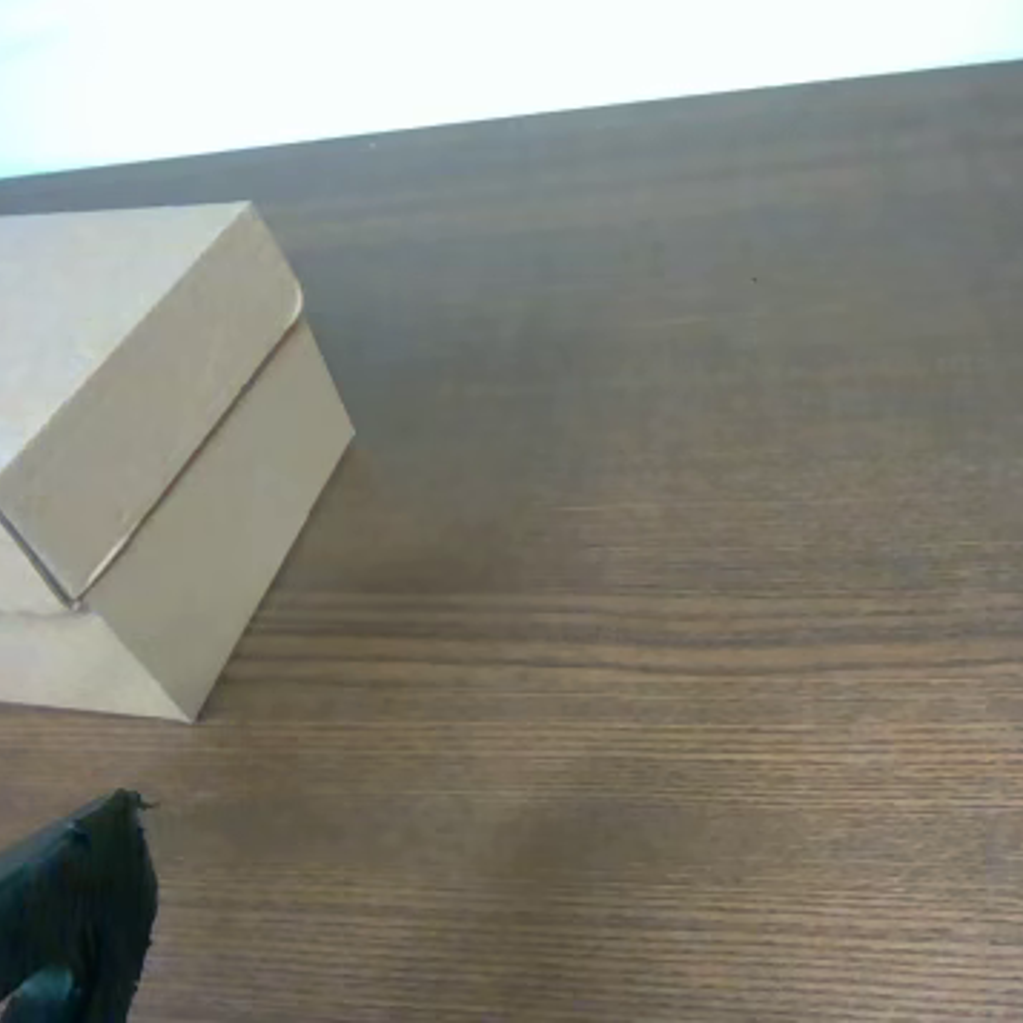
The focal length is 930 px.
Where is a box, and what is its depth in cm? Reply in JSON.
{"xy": [30, 431], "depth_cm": 22.1}
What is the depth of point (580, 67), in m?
0.56
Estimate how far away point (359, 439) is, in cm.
36.8
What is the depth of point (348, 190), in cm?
53.8
